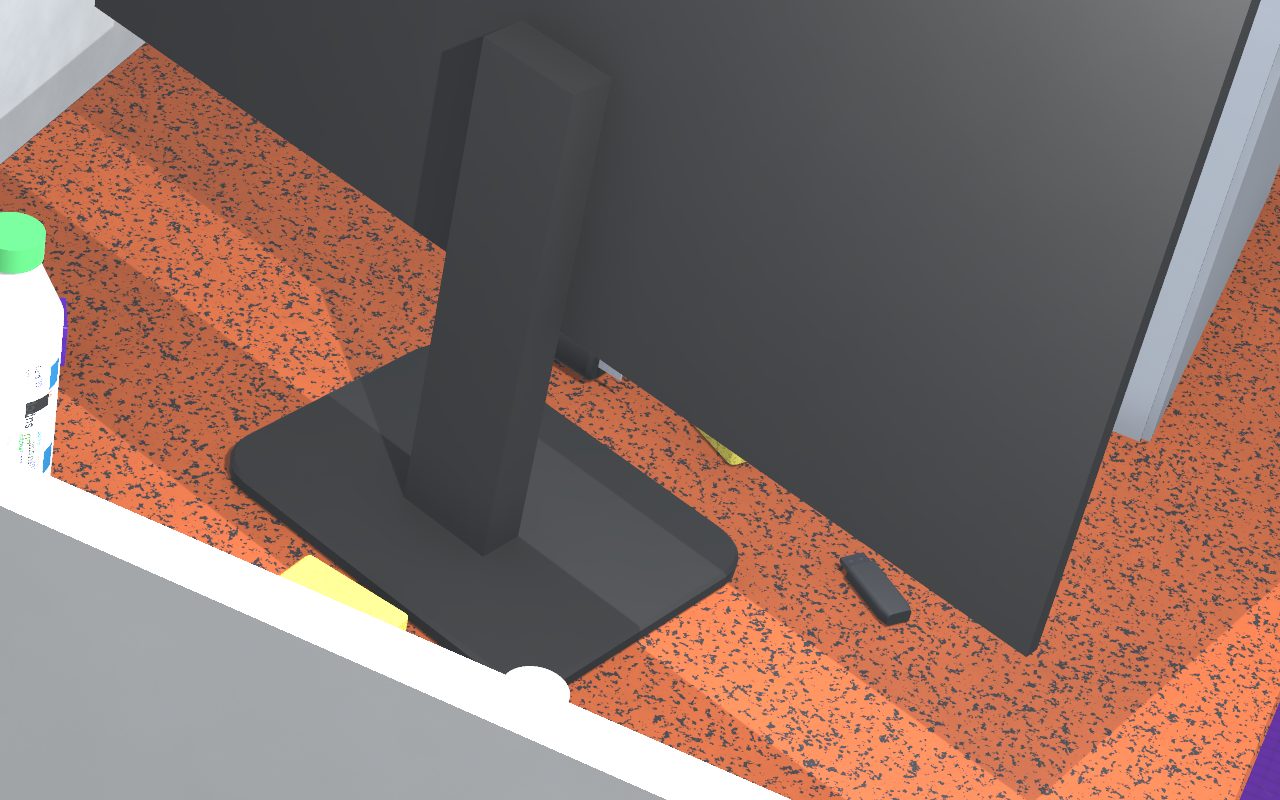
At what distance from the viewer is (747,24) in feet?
4.454

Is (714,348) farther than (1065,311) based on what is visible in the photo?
Yes

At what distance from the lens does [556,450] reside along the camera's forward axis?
1644mm

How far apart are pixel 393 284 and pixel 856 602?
0.323 metres

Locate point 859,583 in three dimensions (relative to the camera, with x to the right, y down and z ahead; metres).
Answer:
(0.109, 0.091, 1.608)

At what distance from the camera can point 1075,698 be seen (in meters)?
1.581

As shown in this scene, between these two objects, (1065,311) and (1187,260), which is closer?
(1065,311)

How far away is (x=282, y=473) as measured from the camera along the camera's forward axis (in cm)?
159.1

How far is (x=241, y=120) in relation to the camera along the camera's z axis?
6.045ft

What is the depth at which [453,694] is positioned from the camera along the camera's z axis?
927 mm

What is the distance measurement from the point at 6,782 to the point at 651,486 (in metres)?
0.651

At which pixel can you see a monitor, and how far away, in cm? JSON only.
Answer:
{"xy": [736, 267], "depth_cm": 141.6}

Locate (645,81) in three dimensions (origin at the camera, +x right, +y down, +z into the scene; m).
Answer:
(0.002, -0.139, 1.411)

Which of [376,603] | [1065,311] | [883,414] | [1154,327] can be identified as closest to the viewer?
[1065,311]

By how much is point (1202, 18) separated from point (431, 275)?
64.7 cm

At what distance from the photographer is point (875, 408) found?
1.392 meters

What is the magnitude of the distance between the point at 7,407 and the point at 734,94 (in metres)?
0.382

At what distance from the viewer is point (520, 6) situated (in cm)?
144.6
